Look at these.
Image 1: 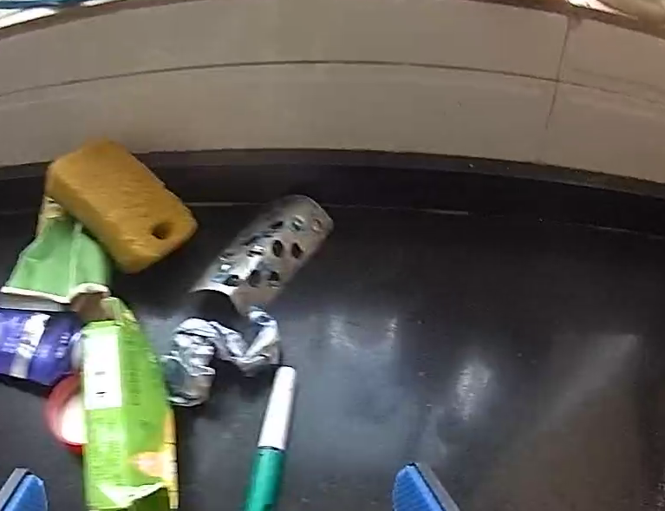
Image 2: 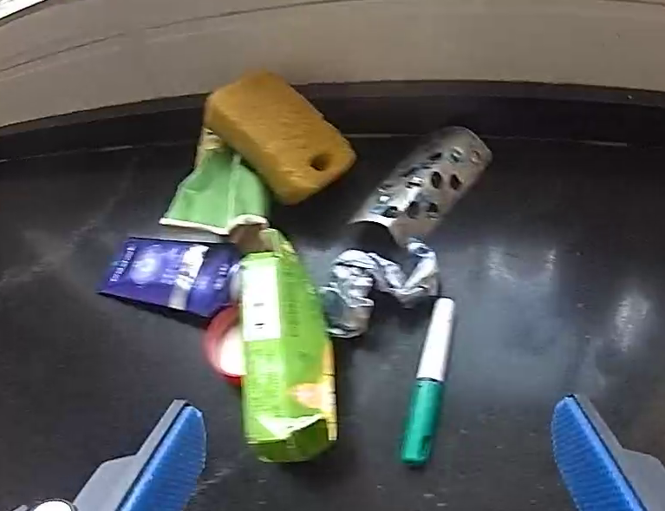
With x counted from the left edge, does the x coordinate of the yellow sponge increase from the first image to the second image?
yes
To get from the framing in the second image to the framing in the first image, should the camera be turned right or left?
right
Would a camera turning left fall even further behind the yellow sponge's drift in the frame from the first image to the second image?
yes
